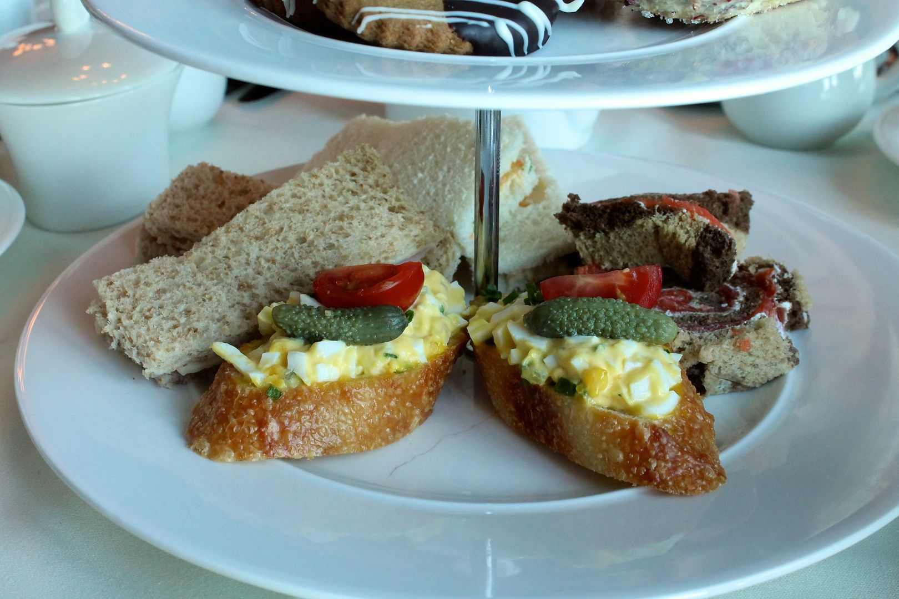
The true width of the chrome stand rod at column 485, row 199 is 0.007 m.
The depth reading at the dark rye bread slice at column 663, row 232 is 0.373 m.
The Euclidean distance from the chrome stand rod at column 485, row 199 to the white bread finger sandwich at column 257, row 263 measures 0.070 m.
